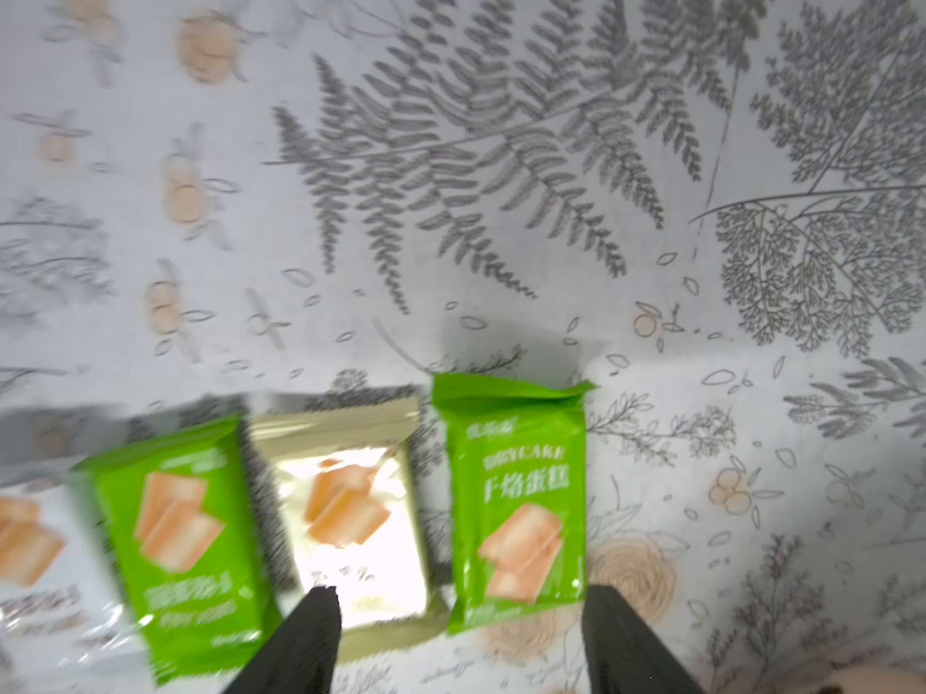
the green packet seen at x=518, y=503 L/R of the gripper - Right
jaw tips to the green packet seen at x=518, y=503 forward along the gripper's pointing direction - 4.0 cm
